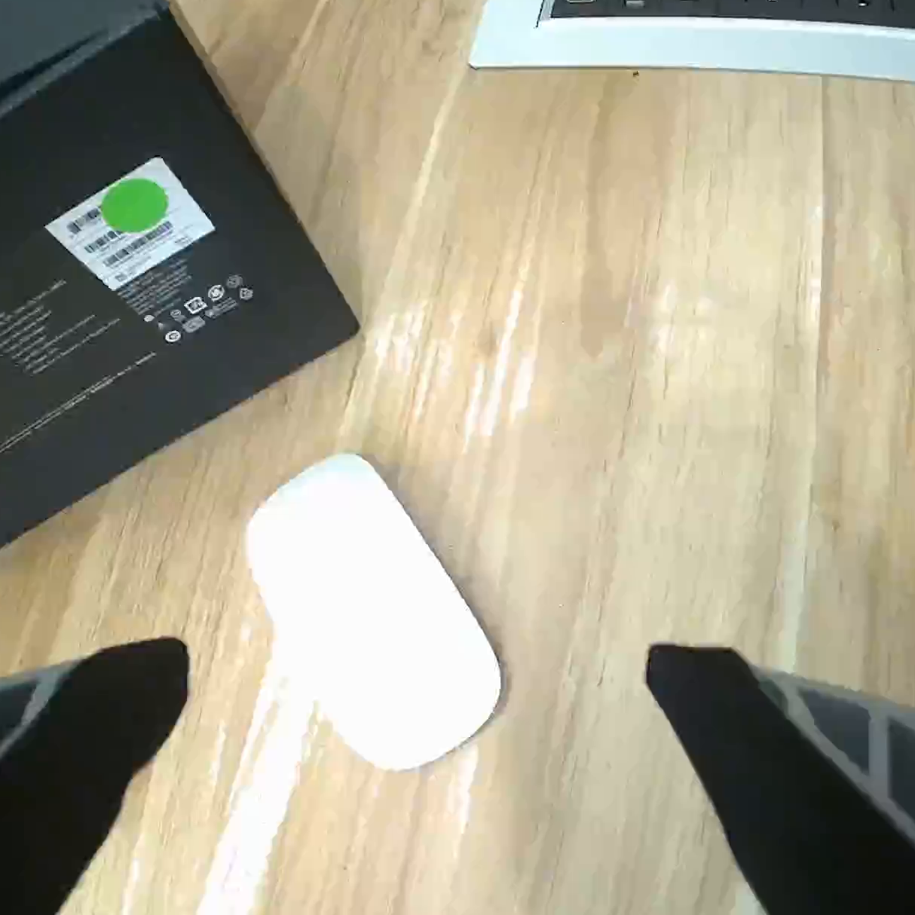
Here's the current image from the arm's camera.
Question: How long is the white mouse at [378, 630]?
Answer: 11 centimetres

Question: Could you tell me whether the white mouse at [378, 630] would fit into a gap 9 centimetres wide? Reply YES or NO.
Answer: YES

